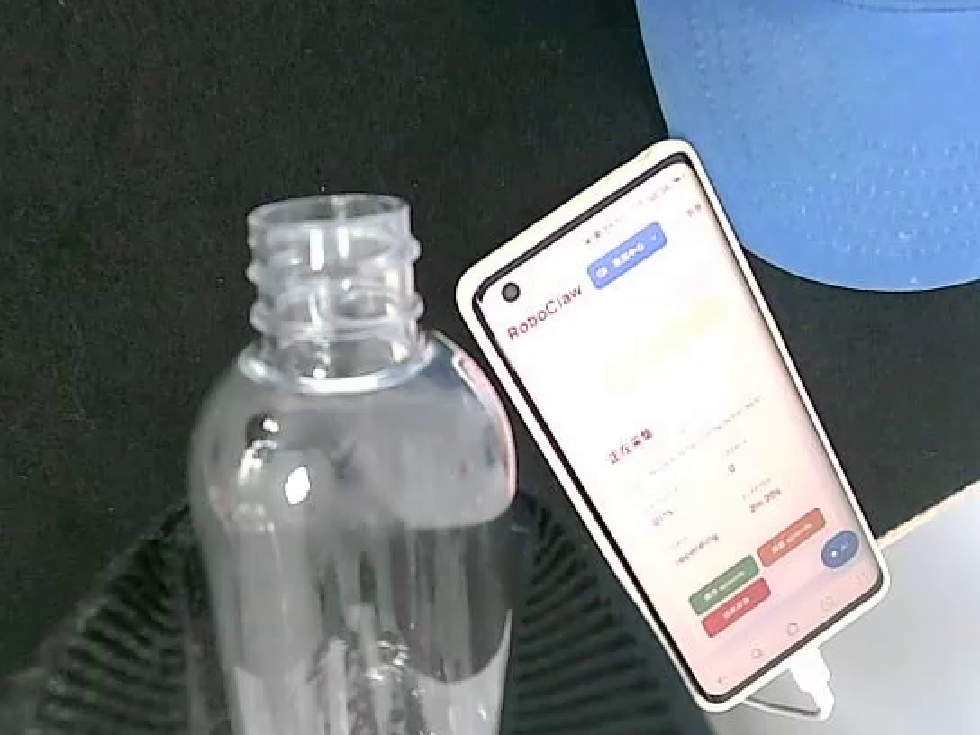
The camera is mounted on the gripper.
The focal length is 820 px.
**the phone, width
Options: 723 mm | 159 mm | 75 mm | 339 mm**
75 mm

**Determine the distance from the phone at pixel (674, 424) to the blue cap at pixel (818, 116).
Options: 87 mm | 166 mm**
87 mm

